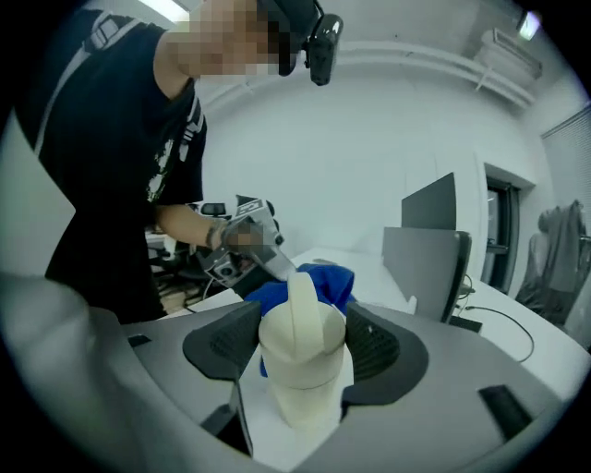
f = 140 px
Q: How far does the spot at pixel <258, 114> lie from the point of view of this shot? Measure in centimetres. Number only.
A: 157.8
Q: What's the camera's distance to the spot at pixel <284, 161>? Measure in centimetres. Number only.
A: 147.0
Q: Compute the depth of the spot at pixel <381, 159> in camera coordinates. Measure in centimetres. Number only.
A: 107.5
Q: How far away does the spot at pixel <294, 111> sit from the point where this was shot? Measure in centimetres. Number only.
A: 136.6
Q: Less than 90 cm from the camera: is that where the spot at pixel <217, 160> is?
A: no
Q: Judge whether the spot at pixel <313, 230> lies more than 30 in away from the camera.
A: yes
